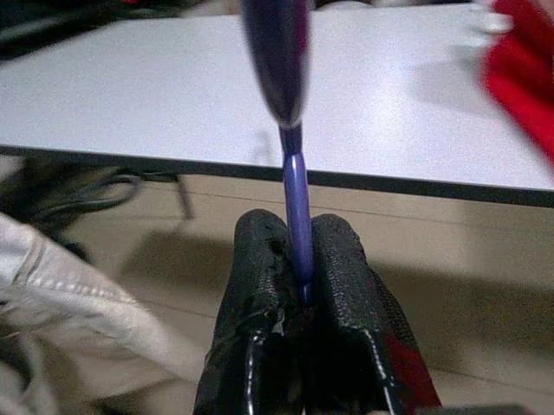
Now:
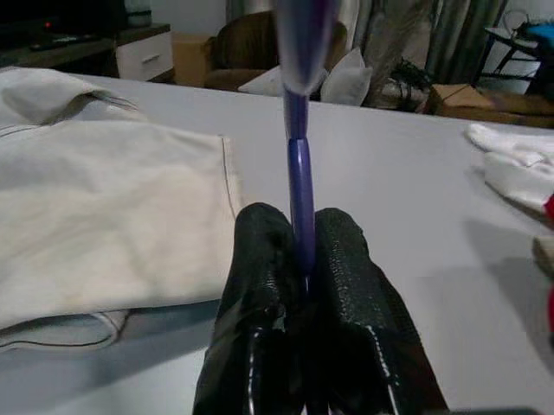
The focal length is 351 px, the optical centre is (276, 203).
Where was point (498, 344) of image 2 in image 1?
[475, 87]
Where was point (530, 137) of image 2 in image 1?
out of view
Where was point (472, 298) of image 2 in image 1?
[464, 75]
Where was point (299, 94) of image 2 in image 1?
on the gripper
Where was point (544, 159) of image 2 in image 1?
out of view
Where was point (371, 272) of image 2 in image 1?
on the gripper
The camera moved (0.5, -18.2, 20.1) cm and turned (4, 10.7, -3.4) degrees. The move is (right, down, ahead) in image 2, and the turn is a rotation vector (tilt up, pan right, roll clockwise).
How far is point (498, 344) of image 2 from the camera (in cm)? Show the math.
Same point in image 1: (475, 87)
Lens distortion: small
Corrected for the turn = (475, 87) rotated by (-4, -10.7, 3.4) degrees = (398, 131)
Disparity in y = 131 - 344 = -213 px
Pixels from centre = 131 - 203 = -72 px
Depth = (focal length × move down - pixels from centre × move ahead) / disparity = (351 × (-18.2) - (-72) × 20.1) / (-213) = (-6388.2 - (-1447.2)) / (-213) = -4941 / (-213) = 23.2 cm
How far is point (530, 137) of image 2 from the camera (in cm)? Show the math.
Same point in image 1: out of view, so can't triangulate
Depth by eye ≈ 49.3 cm
